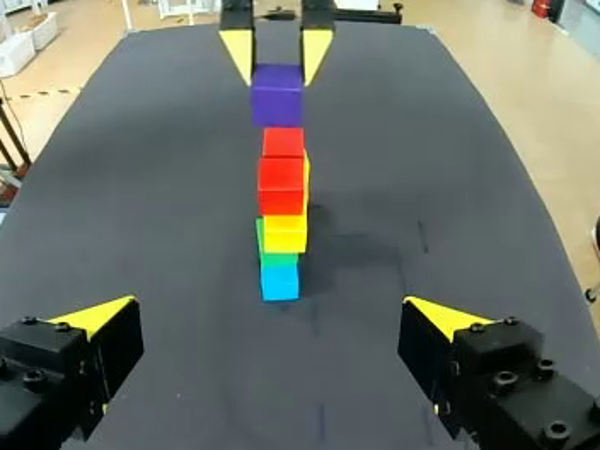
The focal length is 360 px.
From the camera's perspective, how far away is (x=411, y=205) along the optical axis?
1.239 feet

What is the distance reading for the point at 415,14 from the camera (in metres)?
2.625

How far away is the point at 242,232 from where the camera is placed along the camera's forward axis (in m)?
0.353

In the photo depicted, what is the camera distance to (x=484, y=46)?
2.312 meters

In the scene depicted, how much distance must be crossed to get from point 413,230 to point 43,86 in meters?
2.601

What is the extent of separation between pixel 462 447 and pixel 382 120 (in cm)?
40.2

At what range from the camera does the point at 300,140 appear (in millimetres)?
260

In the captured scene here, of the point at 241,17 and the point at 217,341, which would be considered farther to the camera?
the point at 217,341

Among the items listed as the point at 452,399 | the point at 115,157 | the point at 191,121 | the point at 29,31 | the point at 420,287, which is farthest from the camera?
the point at 29,31

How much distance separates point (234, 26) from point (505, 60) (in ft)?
9.129

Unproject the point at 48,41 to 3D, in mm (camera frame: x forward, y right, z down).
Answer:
(2302, -2227, -1545)

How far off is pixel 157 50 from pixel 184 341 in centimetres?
55.2

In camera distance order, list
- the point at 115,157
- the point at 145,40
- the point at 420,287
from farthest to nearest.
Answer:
the point at 145,40, the point at 115,157, the point at 420,287

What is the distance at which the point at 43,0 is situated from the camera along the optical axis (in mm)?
2904

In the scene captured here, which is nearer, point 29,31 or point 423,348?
point 423,348

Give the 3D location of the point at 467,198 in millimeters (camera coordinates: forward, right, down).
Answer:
(384, 194, -26)

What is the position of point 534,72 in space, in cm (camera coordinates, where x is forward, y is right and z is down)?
(212.9, 180.1, -107.9)

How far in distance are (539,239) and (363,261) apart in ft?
0.703

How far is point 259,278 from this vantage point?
32.3cm

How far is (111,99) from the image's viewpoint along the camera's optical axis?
489 mm

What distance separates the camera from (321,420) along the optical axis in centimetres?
24.9

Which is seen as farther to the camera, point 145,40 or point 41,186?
point 145,40

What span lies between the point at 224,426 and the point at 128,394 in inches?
3.24
